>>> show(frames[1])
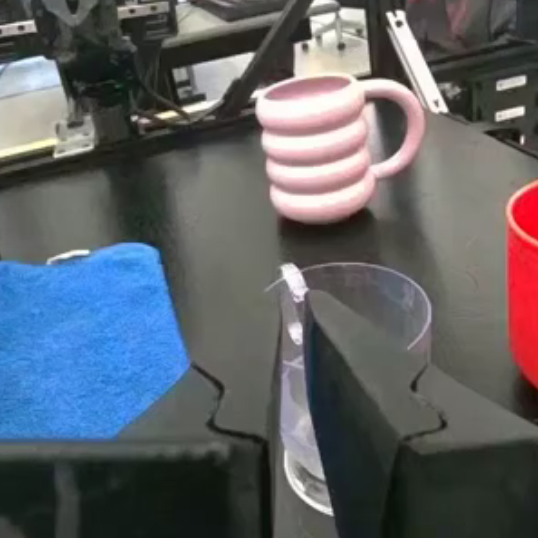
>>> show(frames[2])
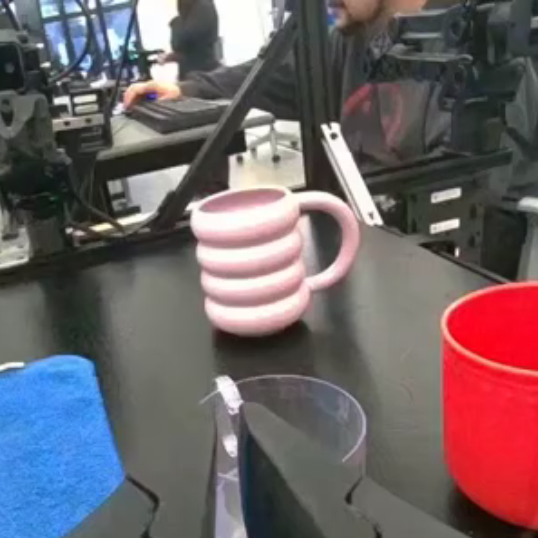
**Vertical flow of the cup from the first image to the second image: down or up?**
down

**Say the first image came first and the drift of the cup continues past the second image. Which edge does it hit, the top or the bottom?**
the bottom

